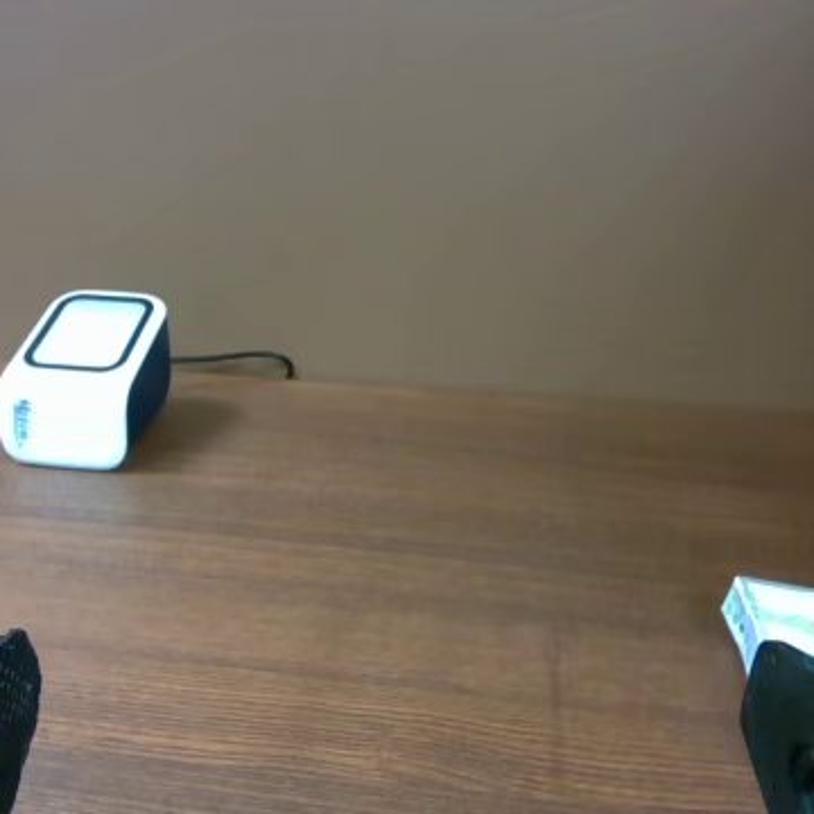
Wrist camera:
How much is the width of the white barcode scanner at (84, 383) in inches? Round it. Approximately 4 in
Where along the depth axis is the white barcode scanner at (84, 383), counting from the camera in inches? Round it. Approximately 19 in
